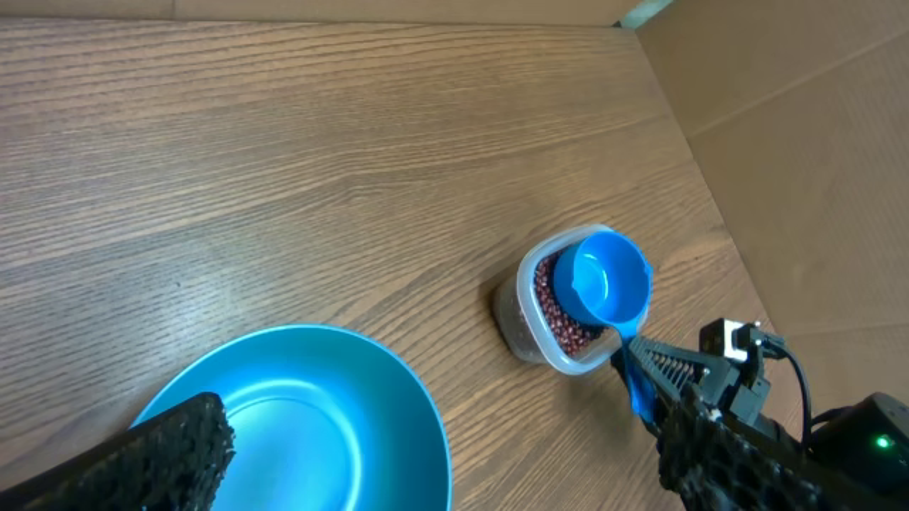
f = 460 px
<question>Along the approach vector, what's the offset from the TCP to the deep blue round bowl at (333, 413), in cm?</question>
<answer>15.2 centimeters</answer>
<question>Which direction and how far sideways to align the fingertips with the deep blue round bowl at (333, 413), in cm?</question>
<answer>Left by 8.0 centimeters</answer>
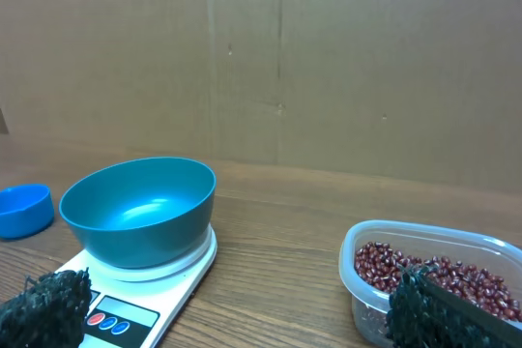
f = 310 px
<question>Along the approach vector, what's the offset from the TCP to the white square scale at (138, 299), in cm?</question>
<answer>15.6 centimeters</answer>
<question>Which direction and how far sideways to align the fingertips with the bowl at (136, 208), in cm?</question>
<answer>Left by 14.7 centimeters</answer>
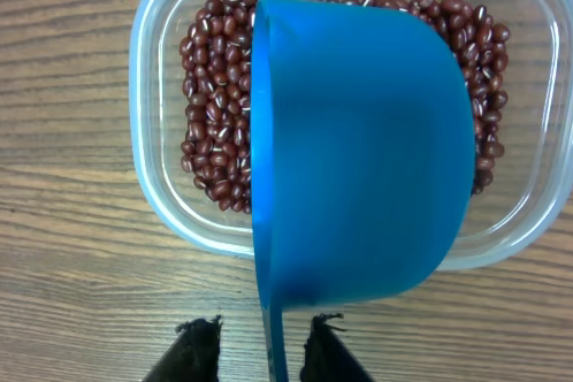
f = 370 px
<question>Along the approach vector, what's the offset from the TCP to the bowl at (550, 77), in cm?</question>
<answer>12.4 centimeters</answer>
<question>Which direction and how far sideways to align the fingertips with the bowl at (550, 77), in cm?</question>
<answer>Right by 14.1 centimeters</answer>
